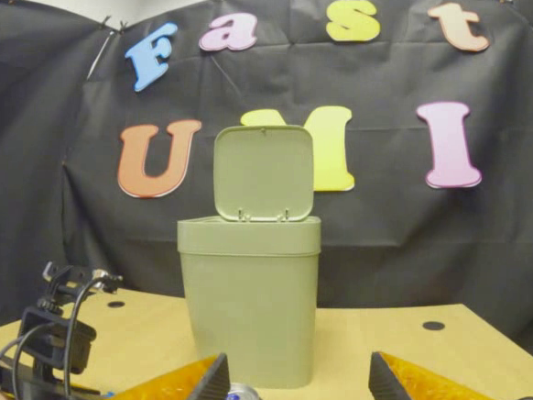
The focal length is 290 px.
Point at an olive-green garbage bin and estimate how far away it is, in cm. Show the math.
Location: (250, 250)
Edges: (180, 256), (318, 256)
Size in pixels = 318 - 180 = 138 px
Actual size ≈ 18.5 cm
Depth = focal length * actual size / size in pixels = 290 * 18.5 / 138 = 38.9 cm
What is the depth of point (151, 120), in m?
0.876
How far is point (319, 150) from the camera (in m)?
0.845
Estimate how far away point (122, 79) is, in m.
0.871
